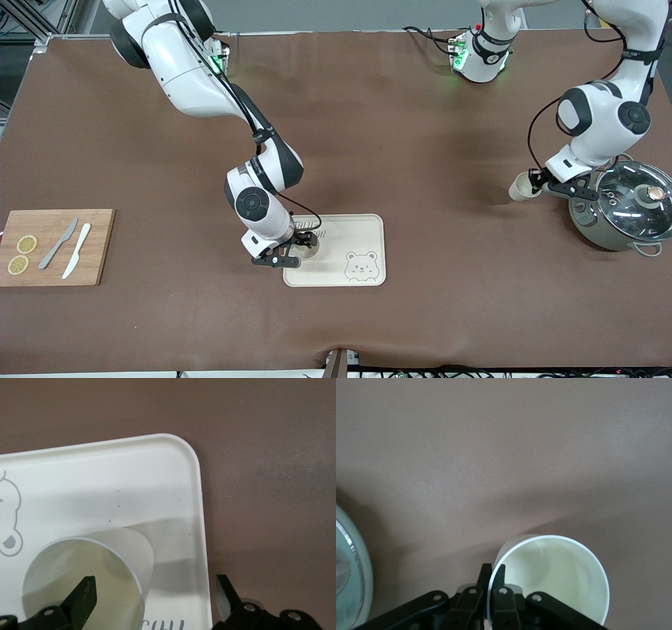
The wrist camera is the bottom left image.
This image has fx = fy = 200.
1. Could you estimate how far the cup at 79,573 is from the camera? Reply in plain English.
17.0 centimetres or so.
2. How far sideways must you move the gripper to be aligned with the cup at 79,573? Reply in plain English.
6.5 centimetres left to line up with the cup at 79,573.
